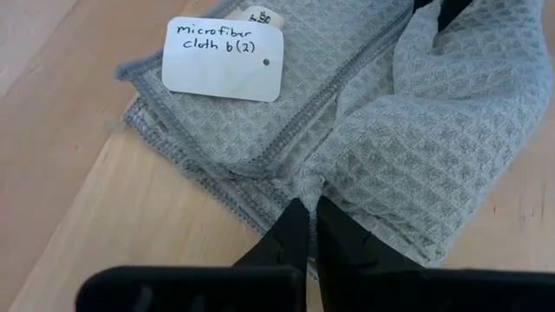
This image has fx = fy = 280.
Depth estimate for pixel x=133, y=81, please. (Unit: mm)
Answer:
122
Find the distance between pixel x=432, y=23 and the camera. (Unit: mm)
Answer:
135
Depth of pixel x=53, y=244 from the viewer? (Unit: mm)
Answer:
100
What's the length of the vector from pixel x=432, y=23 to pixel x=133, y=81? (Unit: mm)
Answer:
142
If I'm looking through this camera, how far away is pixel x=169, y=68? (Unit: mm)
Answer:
123
